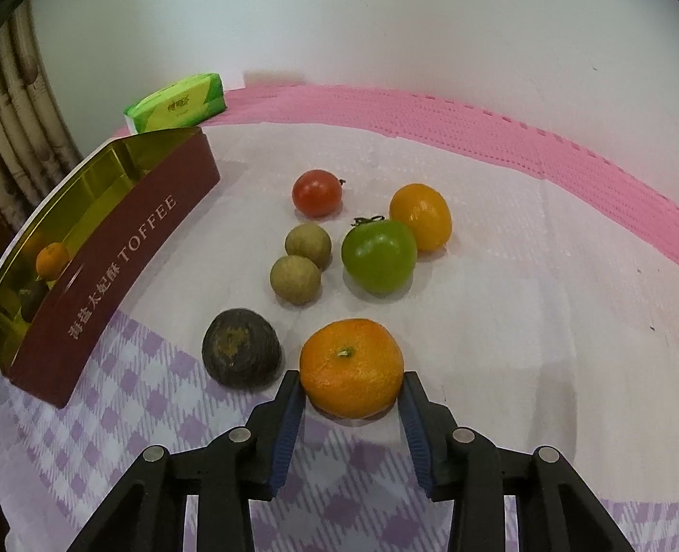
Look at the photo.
Prompt: Checking: how far is pixel [356, 411] from my camera right now? Answer in millimetres.
Response: 98

Prompt: What depth does the camera see pixel [556, 257] at? Answer in millimetres.
Response: 162

Prompt: What depth does the camera see pixel [397, 138] at? Answer in millimetres.
Response: 257

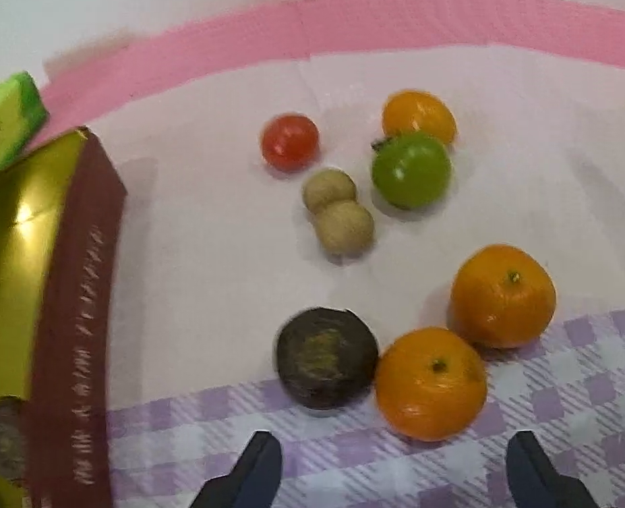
Prompt: Checking: how far is pixel [422, 226] from my camera right now? Answer in millimetres.
Response: 190

Prompt: What depth does the camera see pixel [73, 305] at? Answer in millimetres.
Response: 157

Prompt: What depth does the camera see pixel [90, 93] at? Answer in millimetres.
Response: 348

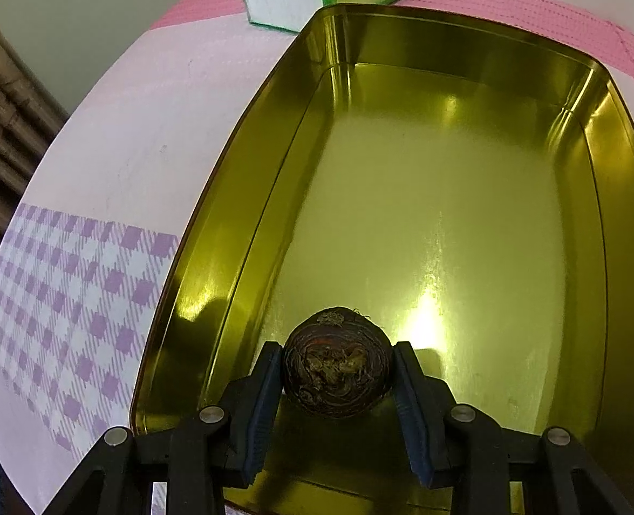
Prompt: Checking: how far is pixel [397, 242] from my camera right now? Answer in millimetres.
Response: 144

Prompt: What depth does the camera see pixel [369, 86] at? Answer in millimetres.
Response: 185

Prompt: What depth does the camera see pixel [504, 430] at? Answer in millimetres.
Response: 68

